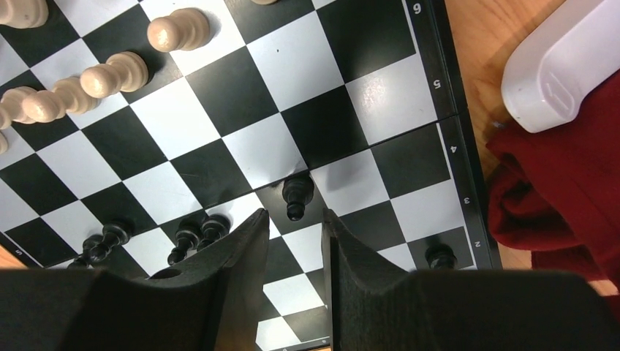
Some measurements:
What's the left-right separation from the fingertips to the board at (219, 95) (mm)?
Something like 33 millimeters to the left.
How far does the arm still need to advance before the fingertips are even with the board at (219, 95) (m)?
Roughly 0.036 meters ahead of the tips.
